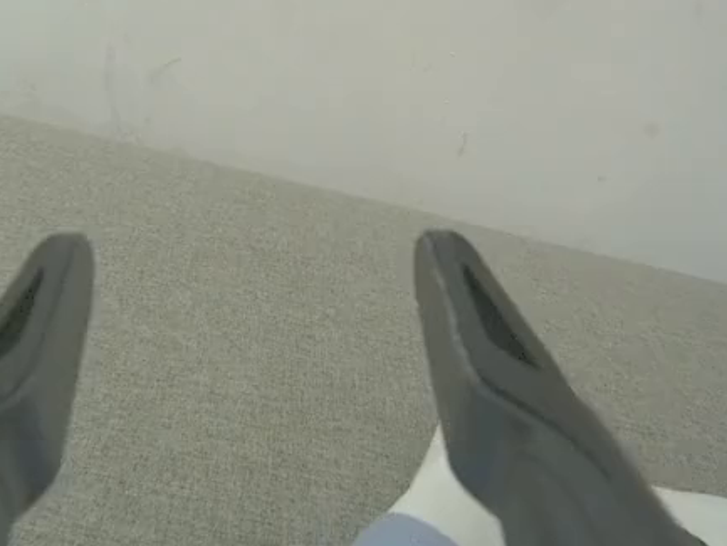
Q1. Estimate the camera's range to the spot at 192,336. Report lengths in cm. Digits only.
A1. 31

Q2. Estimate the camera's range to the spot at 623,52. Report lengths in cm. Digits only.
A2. 57

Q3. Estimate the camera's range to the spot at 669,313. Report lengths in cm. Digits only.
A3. 43

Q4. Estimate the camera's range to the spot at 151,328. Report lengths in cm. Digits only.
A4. 31

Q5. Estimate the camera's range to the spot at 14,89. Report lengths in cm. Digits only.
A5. 58

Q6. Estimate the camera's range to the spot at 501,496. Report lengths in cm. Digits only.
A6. 8

